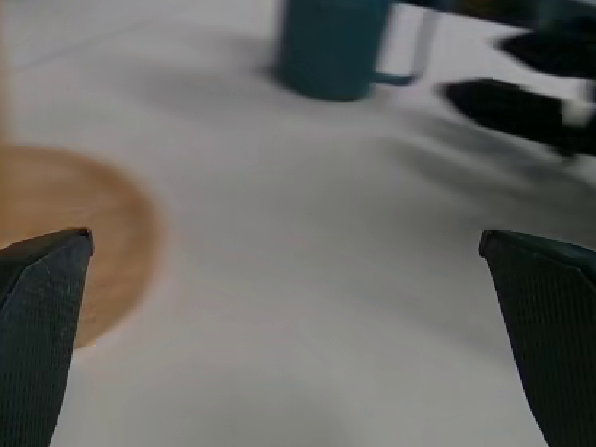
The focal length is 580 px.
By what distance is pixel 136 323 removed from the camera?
0.186m

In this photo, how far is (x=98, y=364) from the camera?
6.66 inches

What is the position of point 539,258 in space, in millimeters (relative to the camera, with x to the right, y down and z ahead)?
(35, 5, 88)

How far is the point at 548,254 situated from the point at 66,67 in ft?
1.116

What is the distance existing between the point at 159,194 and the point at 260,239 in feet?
0.171

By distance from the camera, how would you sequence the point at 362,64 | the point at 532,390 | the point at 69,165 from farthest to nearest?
the point at 362,64
the point at 69,165
the point at 532,390

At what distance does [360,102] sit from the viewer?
0.386 metres

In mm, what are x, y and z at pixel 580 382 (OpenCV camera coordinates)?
(35, 20, 76)

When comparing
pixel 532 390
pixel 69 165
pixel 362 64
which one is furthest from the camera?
pixel 362 64

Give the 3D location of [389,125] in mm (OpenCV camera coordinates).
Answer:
(56, -60, 361)

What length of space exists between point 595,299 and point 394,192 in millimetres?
217

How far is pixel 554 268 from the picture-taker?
8.4 centimetres

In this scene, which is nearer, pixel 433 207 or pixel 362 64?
pixel 433 207

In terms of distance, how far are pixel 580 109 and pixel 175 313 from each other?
25.2cm

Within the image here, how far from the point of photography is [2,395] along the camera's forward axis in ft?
0.207

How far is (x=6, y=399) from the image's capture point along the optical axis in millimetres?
64

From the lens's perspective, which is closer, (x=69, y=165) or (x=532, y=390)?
(x=532, y=390)

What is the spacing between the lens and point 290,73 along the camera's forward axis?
0.378 metres

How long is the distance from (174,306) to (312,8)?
229mm

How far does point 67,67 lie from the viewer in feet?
1.158

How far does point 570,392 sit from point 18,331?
7.0 centimetres

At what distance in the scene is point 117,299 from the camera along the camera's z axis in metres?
0.186
